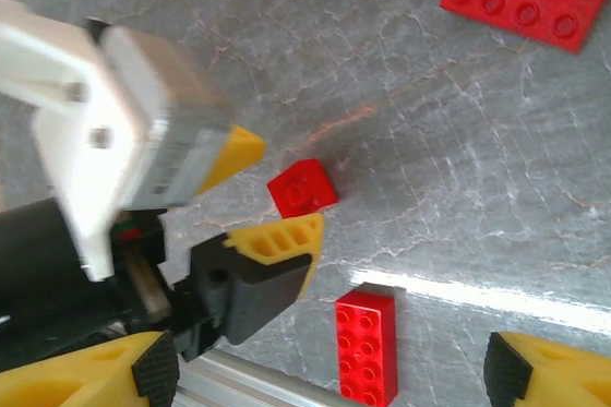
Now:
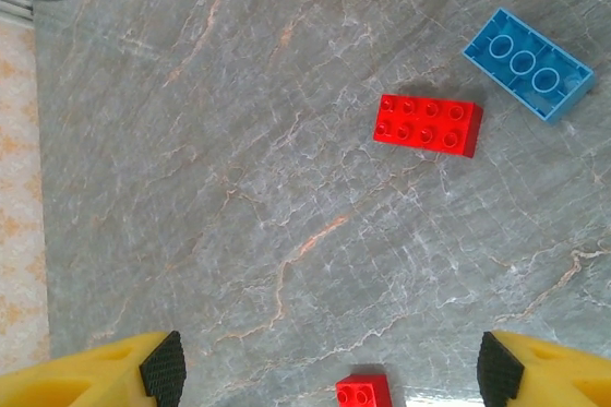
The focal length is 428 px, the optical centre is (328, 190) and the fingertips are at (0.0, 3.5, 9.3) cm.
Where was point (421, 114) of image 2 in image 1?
out of view
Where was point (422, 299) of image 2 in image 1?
[459, 225]
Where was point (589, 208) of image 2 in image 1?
out of view
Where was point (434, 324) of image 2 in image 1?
[468, 256]
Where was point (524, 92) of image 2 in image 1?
out of view
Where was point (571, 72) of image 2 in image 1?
out of view
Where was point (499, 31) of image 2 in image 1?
out of view
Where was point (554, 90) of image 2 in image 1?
out of view
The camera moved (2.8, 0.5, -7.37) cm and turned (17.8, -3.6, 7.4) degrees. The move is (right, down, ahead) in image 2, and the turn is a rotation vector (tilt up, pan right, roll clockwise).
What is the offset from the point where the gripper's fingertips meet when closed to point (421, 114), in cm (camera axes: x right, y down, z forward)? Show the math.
Same point in image 1: out of view, so can't triangulate
Estimated depth ≈ 26.8 cm
Right of the camera = (x - centre x) × depth / focal length = (421 - 328) × 26.8 / 428 = 5.8 cm
Down from the camera = (y - centre y) × depth / focal length = (114 - 190) × 26.8 / 428 = -4.8 cm
Offset = (right, down, depth) - fingertips = (5.8, -4.8, 26.8) - (0.0, 3.5, 9.3) = (5.8, -8.3, 17.5) cm
Is that point where the fingertips would close? no
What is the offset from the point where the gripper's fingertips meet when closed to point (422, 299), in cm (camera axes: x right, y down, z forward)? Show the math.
Same point in image 1: (459, 225)
Lens distortion: small
Corrected for the turn = (459, 225) rotated by (-17.8, 3.6, -7.4) degrees = (513, 348)
Parallax in x = 513 - 422 = 91 px
Pixels from centre = 513 - 328 = 185 px
Depth = (focal length × move right - pixels from centre × move ahead) / parallax = (428 × 2.8 - 185 × (-7.37)) / 91 = (1198.4 - (-1363.45)) / 91 = 2561.85 / 91 = 28.2 cm
Right of the camera = (x - centre x) × depth / focal length = (422 - 328) × 28.2 / 428 = 6.2 cm
Down from the camera = (y - centre y) × depth / focal length = (299 - 190) × 28.2 / 428 = 7.2 cm
Offset = (right, down, depth) - fingertips = (6.2, 7.2, 28.2) - (0.0, 3.5, 9.3) = (6.2, 3.7, 18.9) cm
Is that point where the fingertips would close? no
